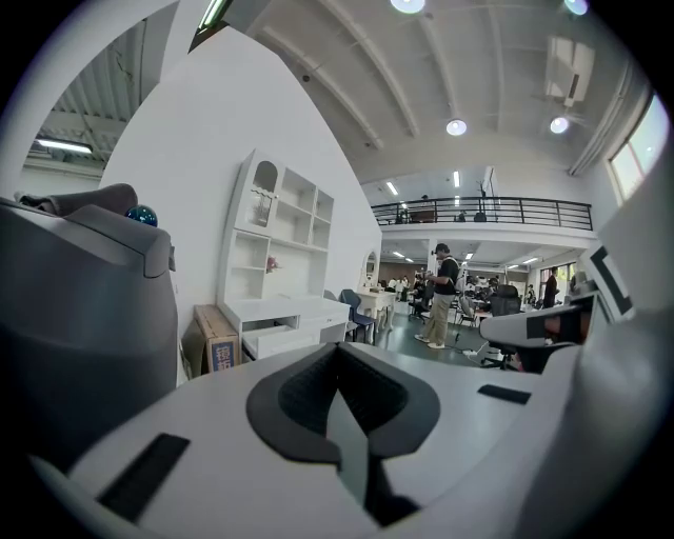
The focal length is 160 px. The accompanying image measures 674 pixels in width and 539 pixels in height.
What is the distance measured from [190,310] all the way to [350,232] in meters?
2.205

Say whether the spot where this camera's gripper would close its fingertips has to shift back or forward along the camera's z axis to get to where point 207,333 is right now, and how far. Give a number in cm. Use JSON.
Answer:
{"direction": "forward", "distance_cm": 49.8}

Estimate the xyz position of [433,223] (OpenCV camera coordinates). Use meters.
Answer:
(2.962, -1.319, 4.275)

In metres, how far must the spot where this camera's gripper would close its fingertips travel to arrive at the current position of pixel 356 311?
2.503

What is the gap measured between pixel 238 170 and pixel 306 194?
27.94 inches

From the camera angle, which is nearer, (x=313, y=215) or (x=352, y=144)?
(x=313, y=215)

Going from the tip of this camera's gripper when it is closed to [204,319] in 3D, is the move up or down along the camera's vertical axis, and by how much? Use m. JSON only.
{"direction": "down", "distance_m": 0.252}

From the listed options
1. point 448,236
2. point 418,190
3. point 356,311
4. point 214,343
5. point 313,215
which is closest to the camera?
point 214,343

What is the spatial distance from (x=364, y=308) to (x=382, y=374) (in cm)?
262.7

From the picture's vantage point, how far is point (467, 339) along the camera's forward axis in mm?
2732

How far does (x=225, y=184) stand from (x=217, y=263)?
25.27 inches

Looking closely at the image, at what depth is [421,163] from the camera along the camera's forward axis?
4509 mm

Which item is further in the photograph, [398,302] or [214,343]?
[398,302]

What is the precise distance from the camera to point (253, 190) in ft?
3.319

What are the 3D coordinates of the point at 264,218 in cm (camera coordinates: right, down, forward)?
(-52.9, -36.9, 111.4)

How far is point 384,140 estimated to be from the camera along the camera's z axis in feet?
16.195

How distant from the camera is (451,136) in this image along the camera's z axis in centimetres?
380.5

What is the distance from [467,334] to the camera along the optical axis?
121.87 inches

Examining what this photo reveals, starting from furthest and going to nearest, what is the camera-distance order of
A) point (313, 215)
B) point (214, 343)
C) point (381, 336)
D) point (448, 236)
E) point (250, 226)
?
point (448, 236), point (381, 336), point (313, 215), point (250, 226), point (214, 343)

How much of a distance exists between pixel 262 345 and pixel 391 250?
5862 mm

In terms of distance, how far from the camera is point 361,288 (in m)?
2.811

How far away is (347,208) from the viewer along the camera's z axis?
7.738 ft

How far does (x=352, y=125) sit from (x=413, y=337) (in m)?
6.403

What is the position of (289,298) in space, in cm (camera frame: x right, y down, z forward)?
(-42.6, 28.9, 142.4)

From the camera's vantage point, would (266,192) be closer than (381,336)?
Yes

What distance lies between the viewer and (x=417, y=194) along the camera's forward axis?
218.86 inches

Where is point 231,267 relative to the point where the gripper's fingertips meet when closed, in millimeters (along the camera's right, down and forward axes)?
(-710, -49, 854)
